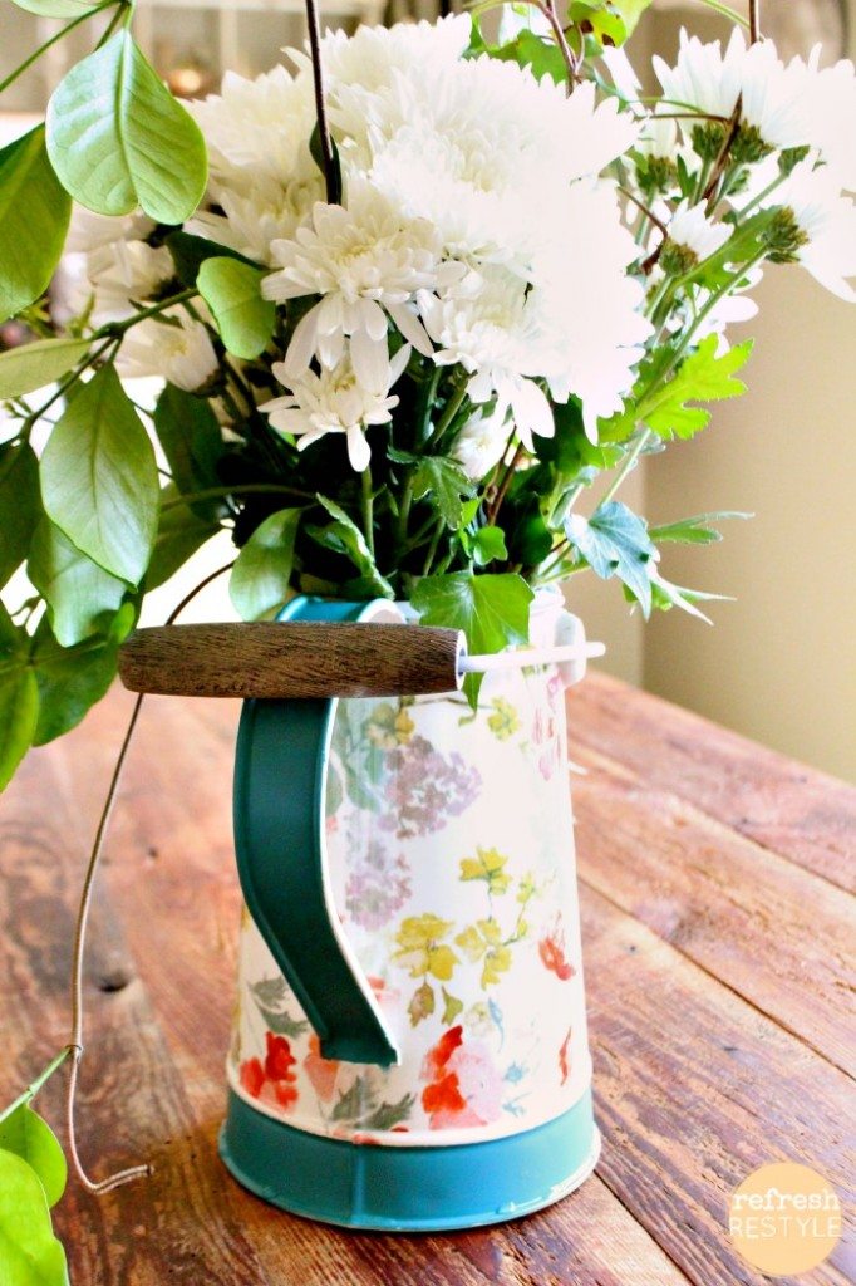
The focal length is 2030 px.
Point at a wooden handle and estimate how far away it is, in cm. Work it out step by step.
Location: (291, 659)
Edges: (119, 659), (457, 659)
Size in the image = 457 − 119 = 338 px
Physical size ≈ 11.2 cm
Depth = focal length × physical size ÷ size in the image = 2030 × 11.2 ÷ 338 = 67.3 cm
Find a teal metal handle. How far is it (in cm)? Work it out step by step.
Location: (300, 860)
Edges: (280, 613), (330, 1058)
Size in the image = √((330 − 280)² + (1058 − 613)²) = 448 px
Physical size ≈ 14.8 cm
Depth = focal length × physical size ÷ size in the image = 2030 × 14.8 ÷ 448 = 67.1 cm
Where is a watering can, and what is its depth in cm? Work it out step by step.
Location: (397, 912)
Edges: (362, 603), (438, 1226)
Size in the image = √((438 − 362)² + (1226 − 603)²) = 628 px
Physical size ≈ 22.9 cm
Depth = focal length × physical size ÷ size in the image = 2030 × 22.9 ÷ 628 = 74.0 cm
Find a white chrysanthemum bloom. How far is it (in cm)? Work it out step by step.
Location: (490, 153)
Edges: (372, 163), (634, 138)
Size in the image = √((634 − 372)² + (163 − 138)²) = 263 px
Physical size ≈ 8.6 cm
Depth = focal length × physical size ÷ size in the image = 2030 × 8.6 ÷ 263 = 66.4 cm
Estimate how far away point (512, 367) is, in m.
0.662
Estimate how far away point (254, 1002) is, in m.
0.774
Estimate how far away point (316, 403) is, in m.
0.674
